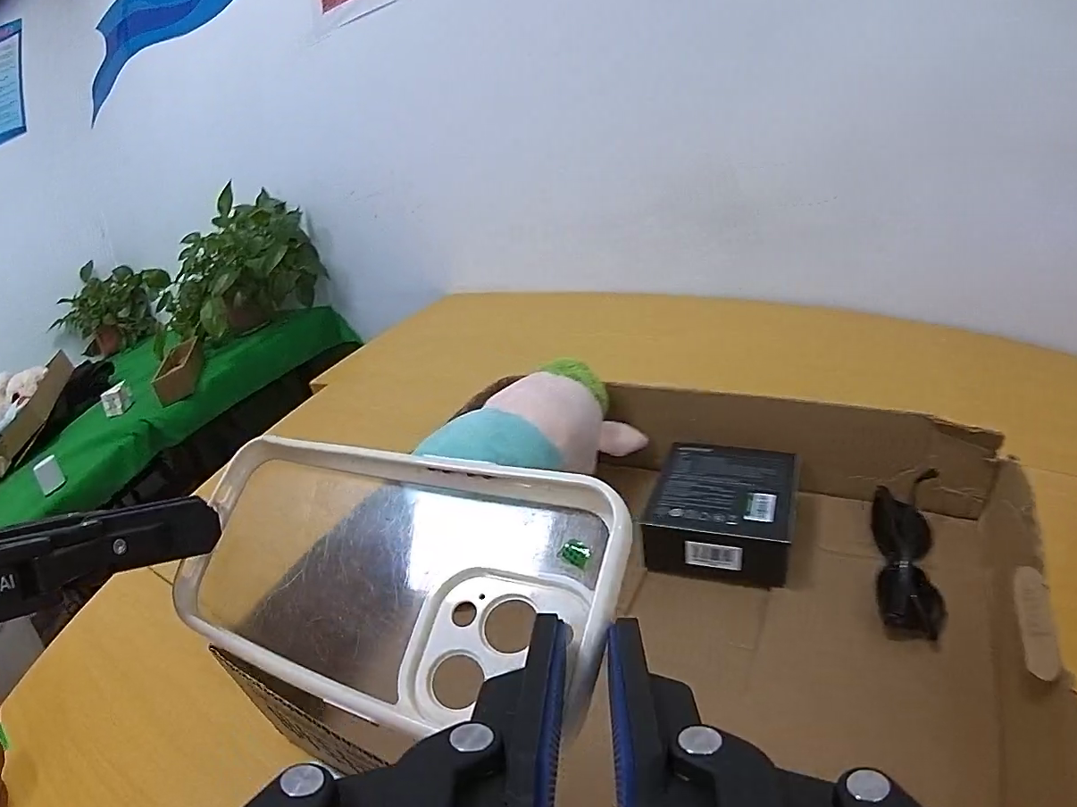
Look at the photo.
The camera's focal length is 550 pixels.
[INFO] the black carton at (719, 524) est. width: 3.9 in.
[INFO] distance camera to the black carton at (719, 524): 13.7 in.
[INFO] the green side table at (162, 404) camera range: 33.2 in.
